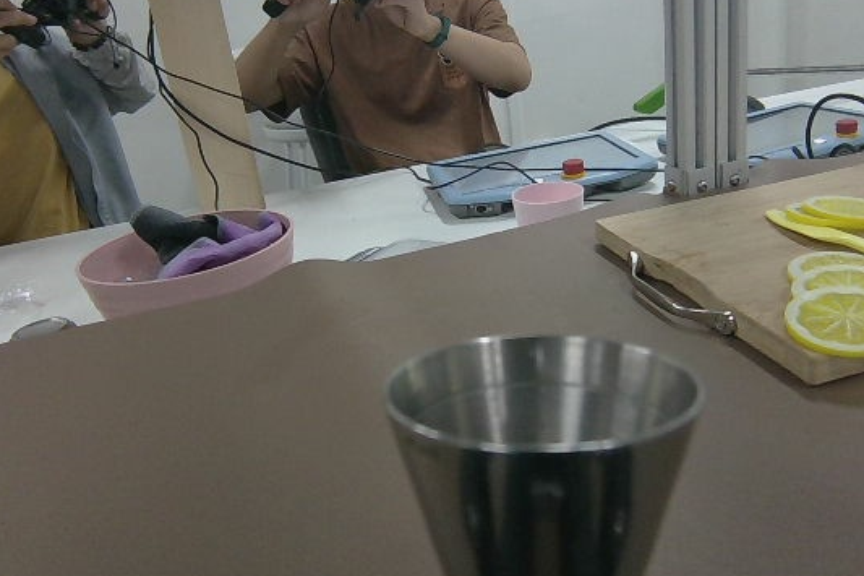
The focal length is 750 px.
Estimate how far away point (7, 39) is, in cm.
100.6
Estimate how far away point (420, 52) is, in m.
1.574
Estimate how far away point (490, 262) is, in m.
0.563
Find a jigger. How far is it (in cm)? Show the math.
Pixel: (564, 536)
Endpoints: (412, 481), (673, 481)
Apparent span = 673 - 412 = 261 px
Real span ~ 5.7 cm
Distance = focal length * real span / apparent span = 750 * 5.7 / 261 = 16.4 cm
